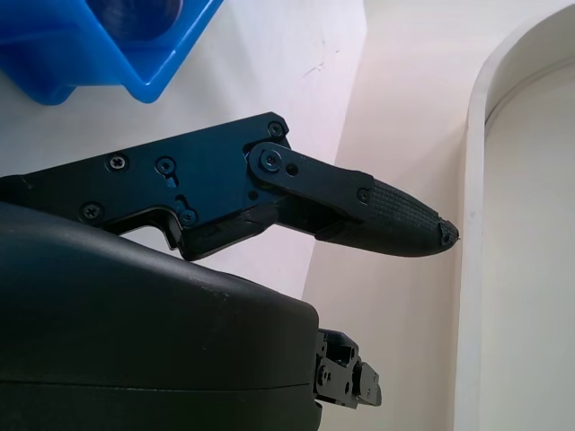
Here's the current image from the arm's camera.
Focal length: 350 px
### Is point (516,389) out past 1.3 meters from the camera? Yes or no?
No

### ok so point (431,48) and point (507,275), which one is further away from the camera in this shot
Point (431,48)

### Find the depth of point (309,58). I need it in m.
Approximately 0.603 meters

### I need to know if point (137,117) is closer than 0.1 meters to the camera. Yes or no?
No

